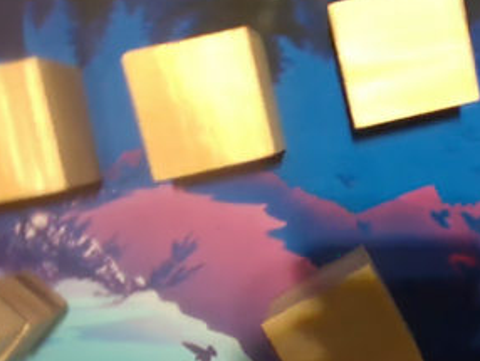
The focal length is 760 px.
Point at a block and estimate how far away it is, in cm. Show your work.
Pixel: (401, 39)
Opposite edges: (339, 66), (469, 37)
Span in pixels = √((469 − 339)² + (66 − 37)²) = 133 px
Actual span ≈ 6.2 cm
Depth = focal length × actual span ÷ span in pixels = 760 × 6.2 ÷ 133 = 35.4 cm
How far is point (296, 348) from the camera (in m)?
0.360
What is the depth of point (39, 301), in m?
0.391
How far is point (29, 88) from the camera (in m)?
0.349
